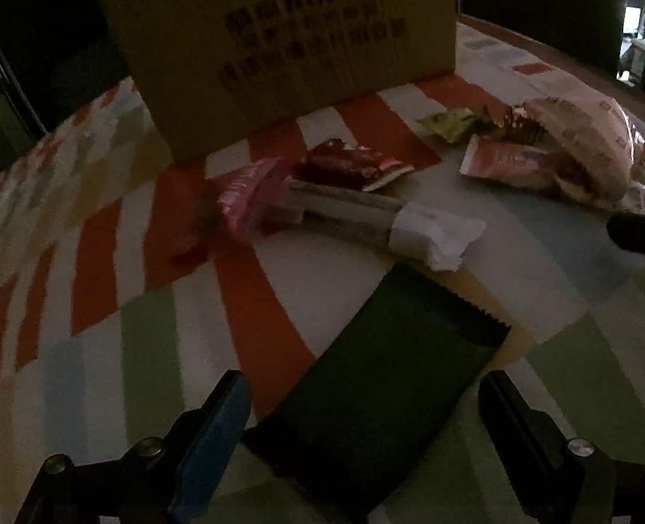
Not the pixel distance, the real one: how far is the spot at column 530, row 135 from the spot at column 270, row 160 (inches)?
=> About 5.6 inches
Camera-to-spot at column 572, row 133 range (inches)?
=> About 5.2 inches
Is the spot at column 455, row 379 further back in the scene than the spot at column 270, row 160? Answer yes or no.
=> No
